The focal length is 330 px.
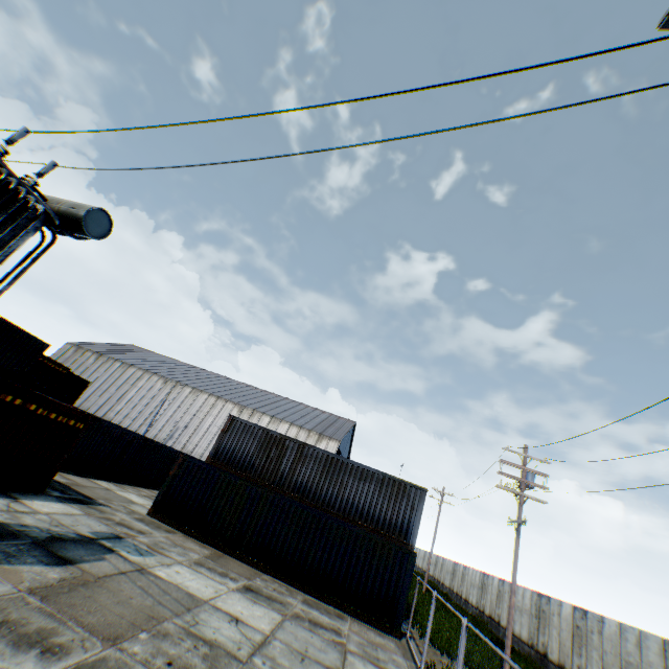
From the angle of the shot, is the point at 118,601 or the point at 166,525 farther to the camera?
the point at 166,525

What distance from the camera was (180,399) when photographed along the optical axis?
4803cm

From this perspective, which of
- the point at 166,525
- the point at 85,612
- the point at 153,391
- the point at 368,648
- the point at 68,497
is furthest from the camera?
the point at 153,391

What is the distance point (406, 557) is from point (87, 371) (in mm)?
55276

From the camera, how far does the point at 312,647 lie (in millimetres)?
8875

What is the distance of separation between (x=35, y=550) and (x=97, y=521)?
4614mm

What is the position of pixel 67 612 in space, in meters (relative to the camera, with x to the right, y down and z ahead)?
(-4.80, 4.99, 6.01)

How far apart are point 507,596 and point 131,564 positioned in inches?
1073

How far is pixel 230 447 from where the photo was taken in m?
19.7

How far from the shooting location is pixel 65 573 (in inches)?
289

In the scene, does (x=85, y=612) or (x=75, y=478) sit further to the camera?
(x=75, y=478)

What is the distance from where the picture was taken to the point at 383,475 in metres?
18.3

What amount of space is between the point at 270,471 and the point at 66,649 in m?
14.1

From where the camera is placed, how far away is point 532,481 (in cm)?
1723

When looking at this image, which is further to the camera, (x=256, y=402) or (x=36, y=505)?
(x=256, y=402)

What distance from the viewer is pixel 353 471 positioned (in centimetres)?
1852

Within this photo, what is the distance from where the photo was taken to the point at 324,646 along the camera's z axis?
9.29 m

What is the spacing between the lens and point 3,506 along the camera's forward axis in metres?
9.62

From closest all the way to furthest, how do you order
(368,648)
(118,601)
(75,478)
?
1. (118,601)
2. (368,648)
3. (75,478)

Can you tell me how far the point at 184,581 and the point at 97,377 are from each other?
51.3 metres

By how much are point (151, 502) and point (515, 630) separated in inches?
981

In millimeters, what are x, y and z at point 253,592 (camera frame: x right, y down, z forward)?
(-2742, 8720, 11320)

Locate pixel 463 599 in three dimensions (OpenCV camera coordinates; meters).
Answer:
(12.86, 26.39, 33.31)
